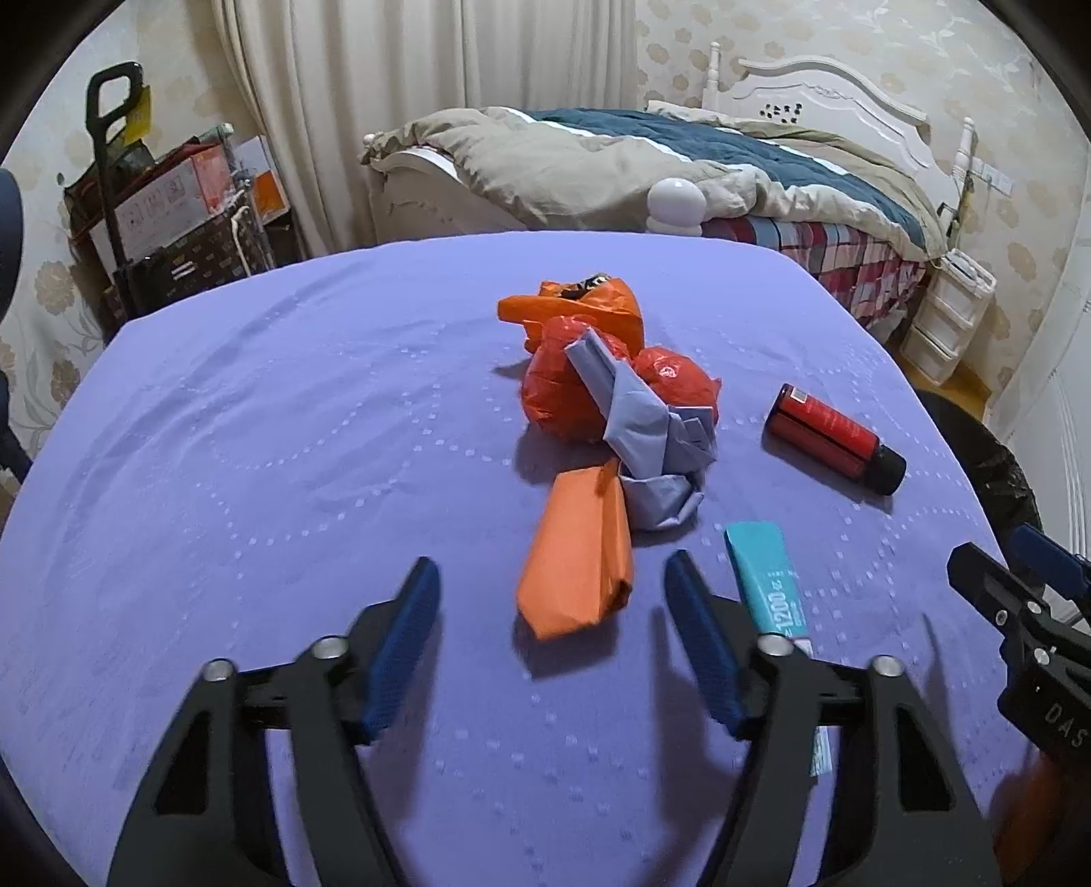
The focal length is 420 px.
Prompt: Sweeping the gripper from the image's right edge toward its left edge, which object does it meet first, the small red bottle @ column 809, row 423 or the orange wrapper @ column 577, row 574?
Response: the small red bottle

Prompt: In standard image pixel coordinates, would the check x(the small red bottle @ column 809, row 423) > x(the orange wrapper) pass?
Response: yes

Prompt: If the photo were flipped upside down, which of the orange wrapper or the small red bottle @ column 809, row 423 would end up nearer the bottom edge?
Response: the small red bottle

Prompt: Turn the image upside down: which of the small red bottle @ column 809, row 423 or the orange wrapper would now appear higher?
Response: the orange wrapper

